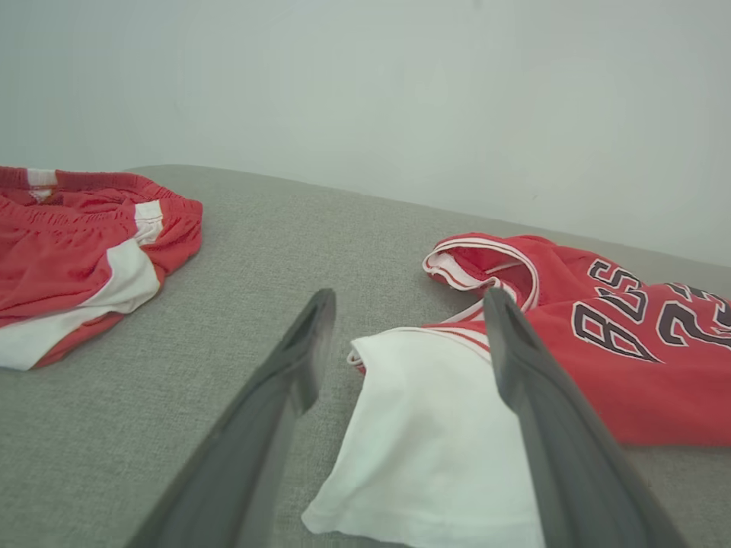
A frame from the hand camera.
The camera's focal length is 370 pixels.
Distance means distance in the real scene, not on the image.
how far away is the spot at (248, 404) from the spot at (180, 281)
24.1 cm.
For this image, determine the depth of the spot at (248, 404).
7.0 cm.
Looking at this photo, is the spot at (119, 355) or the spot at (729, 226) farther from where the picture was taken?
The spot at (729, 226).
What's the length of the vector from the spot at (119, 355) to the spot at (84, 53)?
59.8 cm.
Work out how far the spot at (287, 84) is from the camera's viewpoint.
58.7 cm.
